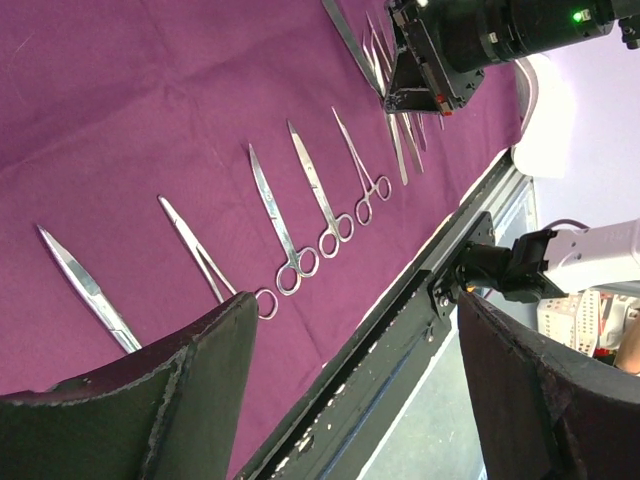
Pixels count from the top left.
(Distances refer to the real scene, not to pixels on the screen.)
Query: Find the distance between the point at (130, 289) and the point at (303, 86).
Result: Looks like 21.5 cm.
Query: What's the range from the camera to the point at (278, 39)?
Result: Looks like 35.1 cm.
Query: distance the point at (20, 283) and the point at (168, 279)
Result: About 8.5 cm, straight-line.
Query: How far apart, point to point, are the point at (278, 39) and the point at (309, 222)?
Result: 15.5 cm or so.
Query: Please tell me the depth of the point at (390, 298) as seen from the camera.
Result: The camera is 51.6 cm from the point at (390, 298).
